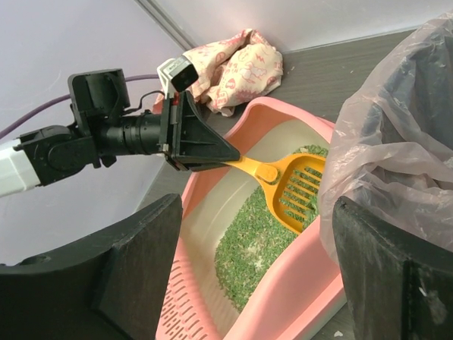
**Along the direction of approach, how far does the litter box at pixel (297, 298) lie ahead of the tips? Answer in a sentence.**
The remaining forward travel before the fingers are even with the litter box at pixel (297, 298) is 0.9 inches.

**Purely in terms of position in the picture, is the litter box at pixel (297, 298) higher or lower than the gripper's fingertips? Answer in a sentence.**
In the picture, the litter box at pixel (297, 298) appears lower than the gripper's fingertips.

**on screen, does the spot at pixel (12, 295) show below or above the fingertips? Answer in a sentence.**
In the photo, the spot at pixel (12, 295) is below the fingertips.

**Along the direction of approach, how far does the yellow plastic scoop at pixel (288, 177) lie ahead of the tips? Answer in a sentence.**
The remaining forward travel before the fingers are even with the yellow plastic scoop at pixel (288, 177) is 7.0 inches.

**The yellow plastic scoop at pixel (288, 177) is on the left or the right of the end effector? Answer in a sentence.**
The side of the gripper that the yellow plastic scoop at pixel (288, 177) is on is the right.

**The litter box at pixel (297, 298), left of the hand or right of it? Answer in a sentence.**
Measured against the claw, the litter box at pixel (297, 298) lies right.

